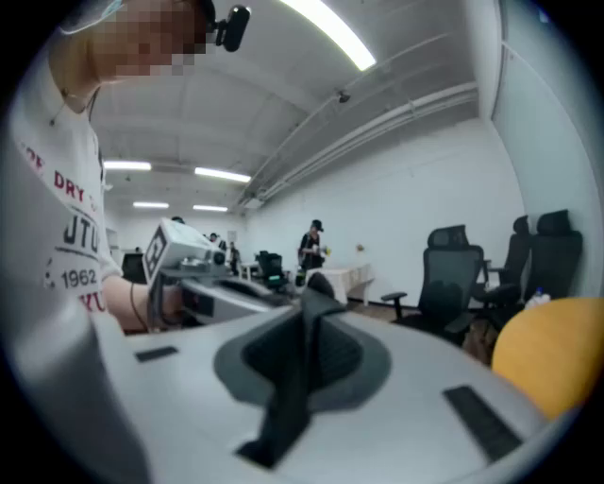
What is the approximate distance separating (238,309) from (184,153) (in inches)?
174.64

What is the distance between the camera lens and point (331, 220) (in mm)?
2877

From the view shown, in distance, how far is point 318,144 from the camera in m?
2.809

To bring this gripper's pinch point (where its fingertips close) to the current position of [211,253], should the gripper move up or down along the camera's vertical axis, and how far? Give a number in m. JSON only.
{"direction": "up", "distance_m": 0.033}

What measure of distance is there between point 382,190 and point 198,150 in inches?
163.69

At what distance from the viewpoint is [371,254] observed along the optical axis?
2.251 meters

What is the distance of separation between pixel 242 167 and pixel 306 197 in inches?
85.48

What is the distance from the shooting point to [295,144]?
2.804 meters

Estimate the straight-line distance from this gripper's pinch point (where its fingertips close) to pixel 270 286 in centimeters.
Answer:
310.2

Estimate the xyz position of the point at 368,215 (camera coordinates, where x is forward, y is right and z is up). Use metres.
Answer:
(2.296, 1.084, 0.412)

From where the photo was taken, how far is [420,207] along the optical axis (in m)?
1.685

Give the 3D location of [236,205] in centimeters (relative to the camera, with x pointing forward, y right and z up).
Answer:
(554.4, -287.4, 140.7)

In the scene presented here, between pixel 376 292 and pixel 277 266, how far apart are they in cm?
222.8

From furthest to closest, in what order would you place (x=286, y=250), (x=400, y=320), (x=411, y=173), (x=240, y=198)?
(x=240, y=198), (x=286, y=250), (x=411, y=173), (x=400, y=320)

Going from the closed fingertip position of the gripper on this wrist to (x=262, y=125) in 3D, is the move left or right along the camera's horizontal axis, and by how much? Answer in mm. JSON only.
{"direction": "left", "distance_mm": 889}

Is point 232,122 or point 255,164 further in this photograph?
point 255,164

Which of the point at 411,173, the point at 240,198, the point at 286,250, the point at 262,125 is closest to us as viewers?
the point at 411,173

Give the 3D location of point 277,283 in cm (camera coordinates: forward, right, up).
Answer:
(300.8, -59.3, -96.1)

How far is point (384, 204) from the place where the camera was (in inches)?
81.99

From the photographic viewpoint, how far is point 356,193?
246.3 centimetres

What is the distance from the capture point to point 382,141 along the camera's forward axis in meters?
2.034

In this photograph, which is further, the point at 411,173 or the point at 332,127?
the point at 332,127

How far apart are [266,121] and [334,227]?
263.6 centimetres

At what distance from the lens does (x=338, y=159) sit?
9.013ft

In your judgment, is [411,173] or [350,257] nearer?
[411,173]

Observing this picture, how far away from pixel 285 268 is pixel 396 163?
359.0 cm

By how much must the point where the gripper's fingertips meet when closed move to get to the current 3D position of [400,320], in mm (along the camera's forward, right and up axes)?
(779, 741, -575)
